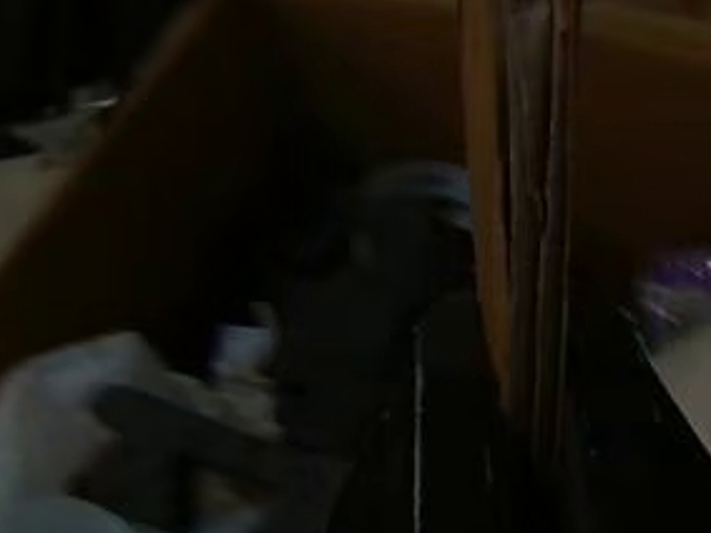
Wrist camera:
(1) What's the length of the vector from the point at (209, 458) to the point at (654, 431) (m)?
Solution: 0.272 metres.
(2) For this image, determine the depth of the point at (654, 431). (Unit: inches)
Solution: 2.8 inches.
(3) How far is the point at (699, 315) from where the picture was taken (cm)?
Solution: 38.3 centimetres.
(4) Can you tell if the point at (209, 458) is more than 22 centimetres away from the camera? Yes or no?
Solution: Yes.
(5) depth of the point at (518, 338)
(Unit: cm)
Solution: 7.5 centimetres.
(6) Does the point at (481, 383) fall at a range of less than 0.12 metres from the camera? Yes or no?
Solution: Yes.
